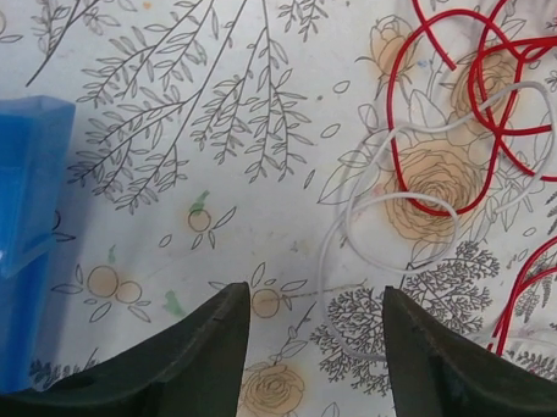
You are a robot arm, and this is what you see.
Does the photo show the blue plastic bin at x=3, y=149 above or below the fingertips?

above

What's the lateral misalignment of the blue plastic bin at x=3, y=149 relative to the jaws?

67 mm to the left

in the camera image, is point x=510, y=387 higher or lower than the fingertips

lower

